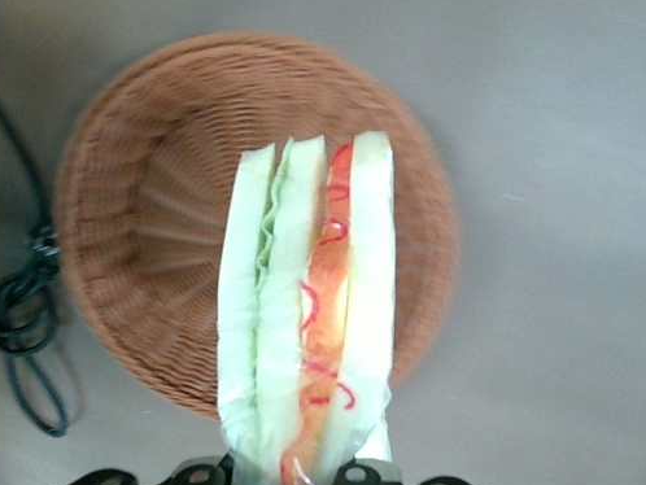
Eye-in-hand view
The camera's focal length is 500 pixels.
the basket located at (136, 214) depth	415 millimeters.
estimated 3D distance, the spot at (583, 446) to the basket located at (136, 214)	430 millimeters.
farther from camera (the sandwich located at (304, 304) vs the spot at (631, 187))	The spot at (631, 187).
the spot at (200, 177) depth (from camera)	401 millimeters.
